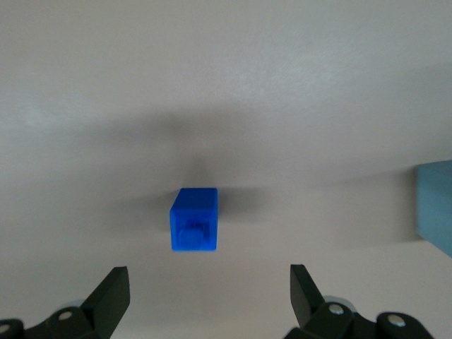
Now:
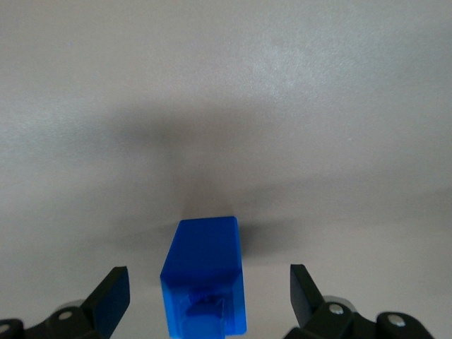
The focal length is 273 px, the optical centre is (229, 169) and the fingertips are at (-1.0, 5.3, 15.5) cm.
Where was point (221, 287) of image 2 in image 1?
[203, 218]
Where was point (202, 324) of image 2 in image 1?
[191, 237]
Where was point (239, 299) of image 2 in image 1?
[213, 228]
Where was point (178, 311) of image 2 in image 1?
[178, 228]
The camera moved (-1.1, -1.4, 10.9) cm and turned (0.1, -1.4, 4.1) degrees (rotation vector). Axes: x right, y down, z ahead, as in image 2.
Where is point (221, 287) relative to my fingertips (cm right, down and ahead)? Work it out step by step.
Same point in image 1: (203, 218)
Lens distortion: small
Without the rotation = (203, 218) rotated by (-0.1, 1.4, -4.1) degrees = (213, 220)
Shift in y = 220 - 287 = -67 px
Pixels from centre = 220 - 169 = 51 px
Depth = (focal length * move down - pixels from centre * move ahead) / shift = (273 * (-1.4) - 51 * 10.9) / (-67) = (-382.2 - 555.9) / (-67) = -938.1 / (-67) = 14.0 cm
Right of the camera = (x - centre x) * depth / focal length = (221 - 229) * 14.0 / 273 = -0.4 cm
Down from the camera = (y - centre y) * depth / focal length = (287 - 169) * 14.0 / 273 = 6.1 cm
From the fingertips = (right, down, depth) - fingertips = (-0.4, 6.1, 14.0) - (-1.0, 5.3, 15.5) = (0.6, 0.8, -1.5) cm
Is that point where the fingertips would close? yes
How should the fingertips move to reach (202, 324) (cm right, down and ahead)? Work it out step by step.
Same point in image 1: (191, 237)
Lens distortion: small
Without the rotation = (191, 237) rotated by (-0.1, 1.4, -4.1) degrees = (203, 240)
Shift in y = 240 - 324 = -84 px
Pixels from centre = 240 - 169 = 71 px
Depth = (focal length * move down - pixels from centre * move ahead) / shift = (273 * (-1.4) - 71 * 10.9) / (-84) = (-382.2 - 773.9) / (-84) = -1156.1 / (-84) = 13.8 cm
Right of the camera = (x - centre x) * depth / focal length = (202 - 229) * 13.8 / 273 = -1.4 cm
Down from the camera = (y - centre y) * depth / focal length = (324 - 169) * 13.8 / 273 = 7.8 cm
From the fingertips = (right, down, depth) - fingertips = (-1.4, 7.8, 13.8) - (-1.0, 5.3, 15.5) = (-0.4, 2.5, -1.7) cm
Is that point where the fingertips would close? no
